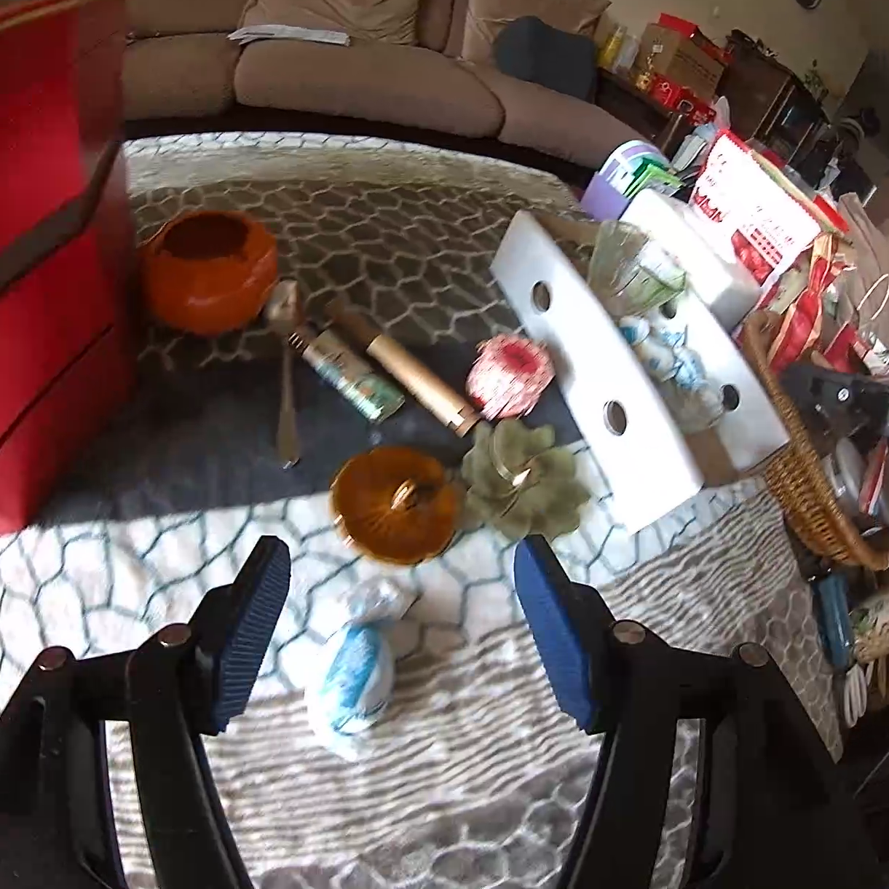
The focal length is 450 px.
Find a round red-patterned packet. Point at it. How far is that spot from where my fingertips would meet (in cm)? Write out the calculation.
Where the fingertips would meet: pixel (402, 548), depth ~ 13.1 cm
Round red-patterned packet: pixel (512, 371), depth ~ 25.4 cm
Ahead = object depth - fingertip depth = 25.4 - 13.1 = 12.3 cm
Right of the fingertips ~ 6.3 cm
Down from the fingertips ~ -6.9 cm
Total distance = sqrt(ahead**2 + right**2 + down**2) = sqrt(12.3**2 + 6.3**2 + (-6.9)**2) = 15.4 cm
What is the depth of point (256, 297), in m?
0.247
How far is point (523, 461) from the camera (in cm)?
27.0
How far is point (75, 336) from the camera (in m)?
0.159
